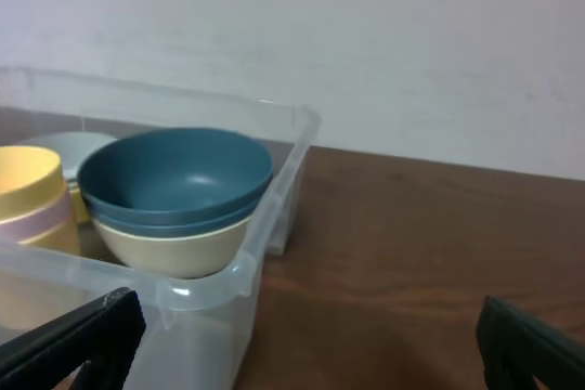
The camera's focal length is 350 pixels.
<question>how far r the fingers from the yellow cup at [5, 166]</question>
<answer>roughly 10.2 in</answer>
